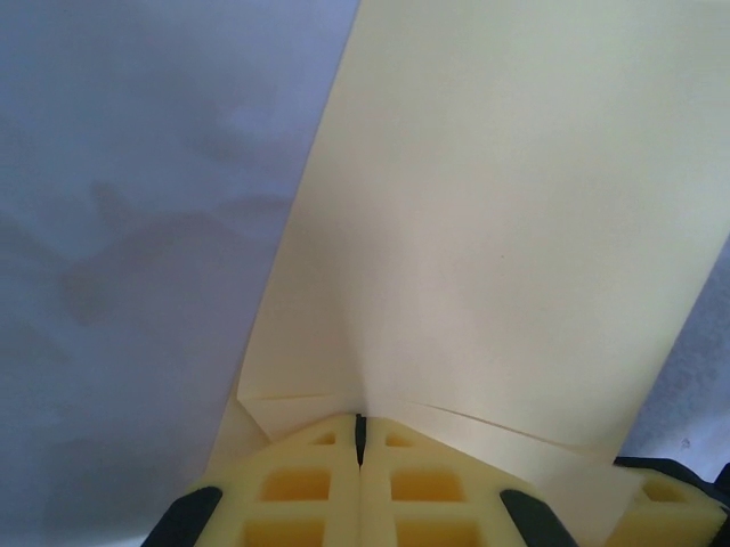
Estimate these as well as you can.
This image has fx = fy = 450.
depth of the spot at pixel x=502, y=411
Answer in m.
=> 0.116 m.
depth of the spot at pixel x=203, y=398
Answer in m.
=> 0.076 m.
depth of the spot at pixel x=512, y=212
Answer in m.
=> 0.091 m.
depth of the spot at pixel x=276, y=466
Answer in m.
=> 0.071 m.
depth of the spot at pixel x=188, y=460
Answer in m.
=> 0.079 m.
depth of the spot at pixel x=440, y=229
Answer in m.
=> 0.084 m.
